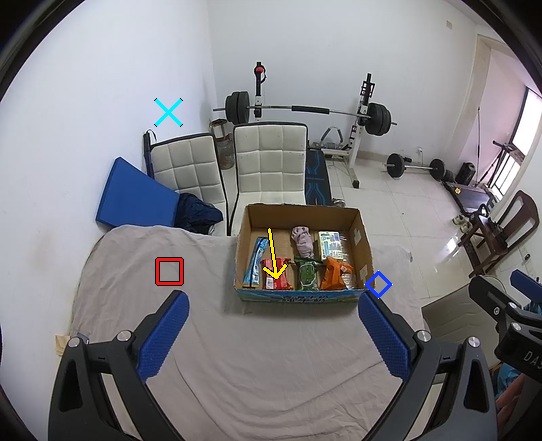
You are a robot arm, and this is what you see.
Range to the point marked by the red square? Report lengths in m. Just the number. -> 0.552
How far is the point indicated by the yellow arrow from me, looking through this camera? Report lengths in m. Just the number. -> 0.531
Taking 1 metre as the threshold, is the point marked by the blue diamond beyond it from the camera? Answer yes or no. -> No
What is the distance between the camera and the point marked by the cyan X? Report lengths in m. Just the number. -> 1.016
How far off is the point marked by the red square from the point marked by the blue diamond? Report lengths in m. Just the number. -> 0.625
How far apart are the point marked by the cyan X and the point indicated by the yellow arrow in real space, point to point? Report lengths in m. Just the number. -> 1.164
